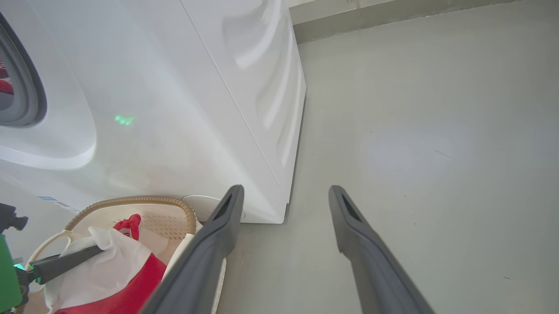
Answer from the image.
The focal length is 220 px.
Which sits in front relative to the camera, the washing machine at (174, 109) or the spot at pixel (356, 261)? spot at pixel (356, 261)
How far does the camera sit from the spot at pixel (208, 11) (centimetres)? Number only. 19
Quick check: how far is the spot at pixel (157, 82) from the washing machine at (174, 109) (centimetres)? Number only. 3
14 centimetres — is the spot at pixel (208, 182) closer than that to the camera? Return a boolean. False
